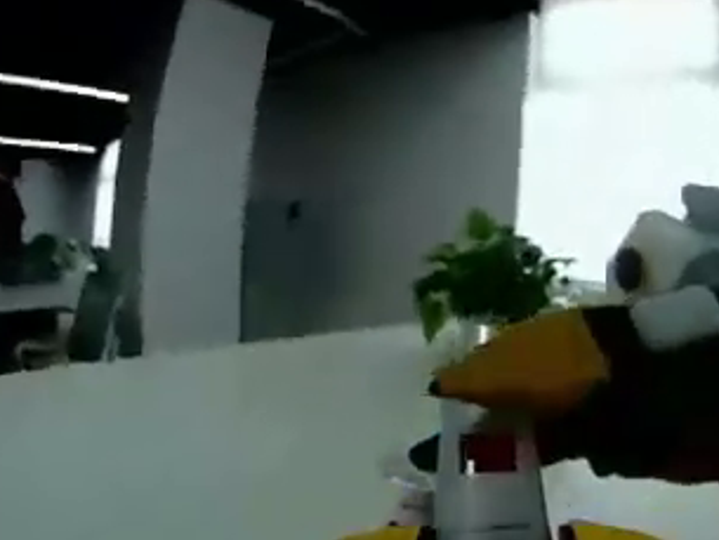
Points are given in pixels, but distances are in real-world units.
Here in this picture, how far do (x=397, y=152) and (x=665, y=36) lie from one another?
1.827 m

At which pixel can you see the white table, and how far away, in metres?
(116,489), 0.475 metres

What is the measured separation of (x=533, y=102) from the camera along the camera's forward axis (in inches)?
104.14

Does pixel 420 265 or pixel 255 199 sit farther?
pixel 255 199

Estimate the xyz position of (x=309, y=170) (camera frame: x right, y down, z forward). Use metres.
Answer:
(-0.400, -0.748, 3.797)

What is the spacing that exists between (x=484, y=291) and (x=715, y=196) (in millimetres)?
952

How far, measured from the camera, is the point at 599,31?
2.362 meters

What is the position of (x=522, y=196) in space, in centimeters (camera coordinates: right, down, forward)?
(89.7, -41.8, 268.4)

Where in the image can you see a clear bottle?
(493, 536)

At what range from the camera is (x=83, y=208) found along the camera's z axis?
5.014 m

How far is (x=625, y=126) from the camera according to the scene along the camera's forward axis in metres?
2.277

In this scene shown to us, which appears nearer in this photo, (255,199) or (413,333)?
(413,333)

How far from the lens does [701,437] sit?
0.498 ft

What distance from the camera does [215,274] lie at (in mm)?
3110

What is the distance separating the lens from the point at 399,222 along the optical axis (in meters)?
3.233

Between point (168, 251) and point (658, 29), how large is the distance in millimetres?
3029

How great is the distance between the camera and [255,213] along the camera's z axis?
4.097 m

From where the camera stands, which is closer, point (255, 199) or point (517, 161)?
point (517, 161)

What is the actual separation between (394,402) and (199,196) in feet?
8.141
